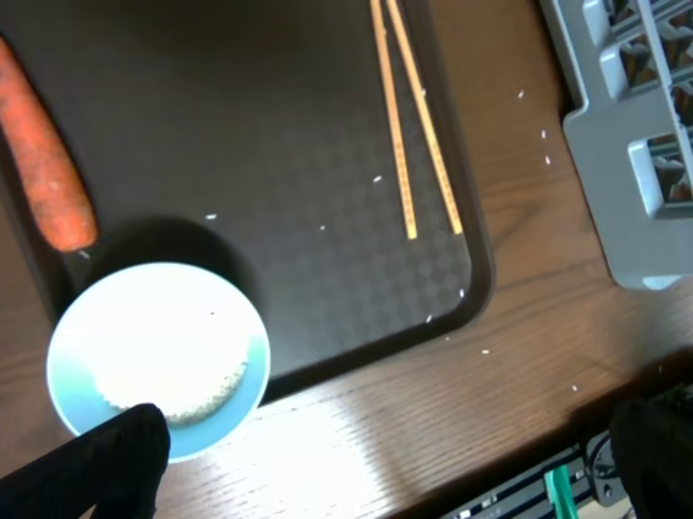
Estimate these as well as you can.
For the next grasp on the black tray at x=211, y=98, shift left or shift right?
left
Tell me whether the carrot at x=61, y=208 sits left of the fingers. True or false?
true
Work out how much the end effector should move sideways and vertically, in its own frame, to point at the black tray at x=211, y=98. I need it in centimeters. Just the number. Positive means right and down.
-12.1, -3.1
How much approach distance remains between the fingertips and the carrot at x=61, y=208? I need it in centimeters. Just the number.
18.5
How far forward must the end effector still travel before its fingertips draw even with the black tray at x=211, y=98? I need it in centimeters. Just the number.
26.0
